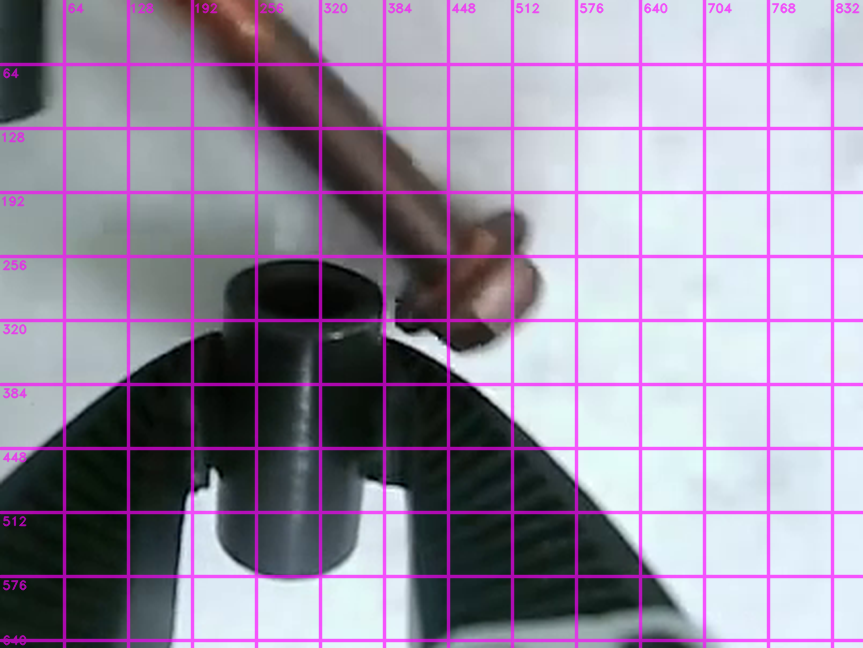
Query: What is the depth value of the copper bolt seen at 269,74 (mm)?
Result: 112
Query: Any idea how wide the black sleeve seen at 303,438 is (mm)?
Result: 23
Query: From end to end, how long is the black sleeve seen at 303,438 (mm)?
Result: 40
